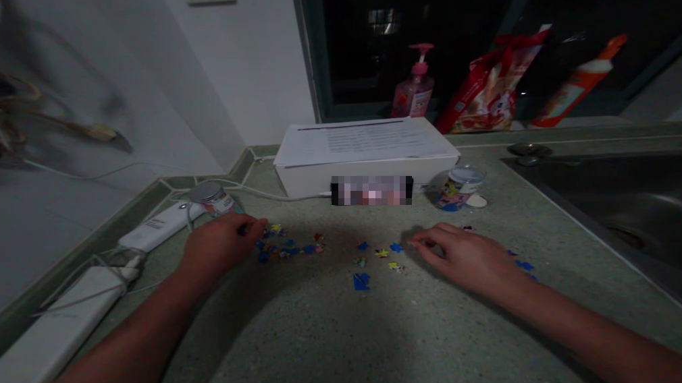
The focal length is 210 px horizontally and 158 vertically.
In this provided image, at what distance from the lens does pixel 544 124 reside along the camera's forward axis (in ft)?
1.968

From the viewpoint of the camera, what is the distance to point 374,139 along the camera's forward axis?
1.467 feet

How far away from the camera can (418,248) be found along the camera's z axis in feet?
0.997

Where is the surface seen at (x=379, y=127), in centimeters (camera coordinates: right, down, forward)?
(8.8, -19.6, 49.5)

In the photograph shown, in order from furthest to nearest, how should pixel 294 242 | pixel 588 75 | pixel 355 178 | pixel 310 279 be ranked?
1. pixel 588 75
2. pixel 355 178
3. pixel 294 242
4. pixel 310 279

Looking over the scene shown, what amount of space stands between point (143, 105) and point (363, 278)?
53.0 cm

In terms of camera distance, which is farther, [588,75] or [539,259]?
[588,75]

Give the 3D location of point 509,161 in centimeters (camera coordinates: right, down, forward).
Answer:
(43.7, -10.3, 55.9)

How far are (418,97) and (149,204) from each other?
72.7 centimetres

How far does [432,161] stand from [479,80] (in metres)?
0.308

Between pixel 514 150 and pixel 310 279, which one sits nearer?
pixel 310 279

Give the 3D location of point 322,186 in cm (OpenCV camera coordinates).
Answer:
(-4.0, -1.2, 43.9)

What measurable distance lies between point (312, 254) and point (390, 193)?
222 mm

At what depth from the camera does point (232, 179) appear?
509 millimetres

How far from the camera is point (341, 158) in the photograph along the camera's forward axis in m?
0.403

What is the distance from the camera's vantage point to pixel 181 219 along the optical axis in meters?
0.410

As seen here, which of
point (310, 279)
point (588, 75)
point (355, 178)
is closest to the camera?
point (310, 279)

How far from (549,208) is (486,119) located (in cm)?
30.5

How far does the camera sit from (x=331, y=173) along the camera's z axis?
0.432 metres

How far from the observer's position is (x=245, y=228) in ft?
0.983

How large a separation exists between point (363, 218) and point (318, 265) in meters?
0.144

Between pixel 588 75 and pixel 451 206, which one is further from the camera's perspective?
pixel 588 75

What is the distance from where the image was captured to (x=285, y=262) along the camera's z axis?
34.6cm
